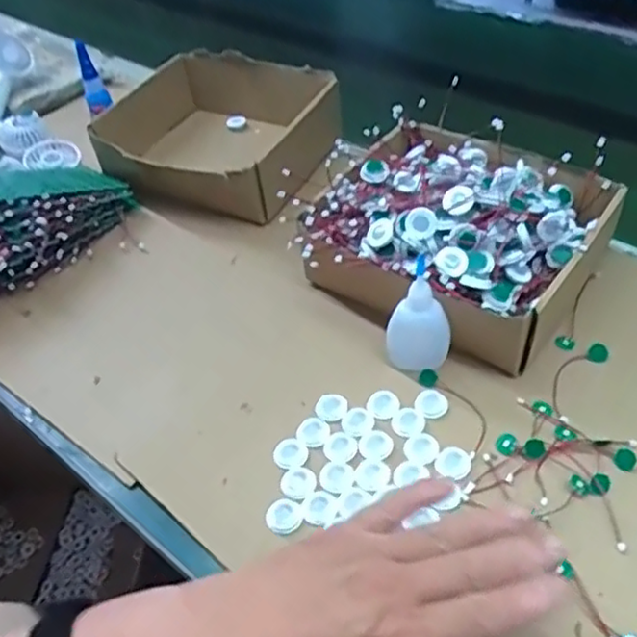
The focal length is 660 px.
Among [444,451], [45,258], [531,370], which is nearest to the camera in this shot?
[444,451]

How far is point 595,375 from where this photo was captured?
0.495 m

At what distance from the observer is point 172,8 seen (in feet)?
4.583

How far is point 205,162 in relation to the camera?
742mm

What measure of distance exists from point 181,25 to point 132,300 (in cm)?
102.9

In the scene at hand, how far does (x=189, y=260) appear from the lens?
0.628 m

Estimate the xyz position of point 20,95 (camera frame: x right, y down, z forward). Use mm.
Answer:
(-378, -283, 841)

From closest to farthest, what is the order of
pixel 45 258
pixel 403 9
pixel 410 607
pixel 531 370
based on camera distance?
pixel 410 607, pixel 531 370, pixel 45 258, pixel 403 9

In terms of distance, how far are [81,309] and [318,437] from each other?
0.261 metres

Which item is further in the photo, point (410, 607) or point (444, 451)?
point (444, 451)

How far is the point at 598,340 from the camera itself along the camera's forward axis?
1.686 feet

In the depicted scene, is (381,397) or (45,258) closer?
(381,397)

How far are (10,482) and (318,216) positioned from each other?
3.247 feet

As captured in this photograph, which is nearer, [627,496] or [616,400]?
[627,496]

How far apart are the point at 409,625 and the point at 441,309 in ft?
0.729

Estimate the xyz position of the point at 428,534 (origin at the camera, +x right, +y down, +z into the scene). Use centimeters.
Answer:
(5.8, 11.3, 34.7)

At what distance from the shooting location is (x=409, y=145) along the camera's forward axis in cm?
61.9

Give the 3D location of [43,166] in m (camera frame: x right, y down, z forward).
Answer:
(-0.302, -0.167, 0.729)

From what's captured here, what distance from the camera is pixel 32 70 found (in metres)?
0.861

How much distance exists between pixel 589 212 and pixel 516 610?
0.348 metres

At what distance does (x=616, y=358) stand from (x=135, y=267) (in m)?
0.425

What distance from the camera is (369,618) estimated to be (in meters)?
0.316

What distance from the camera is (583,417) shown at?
0.468 m
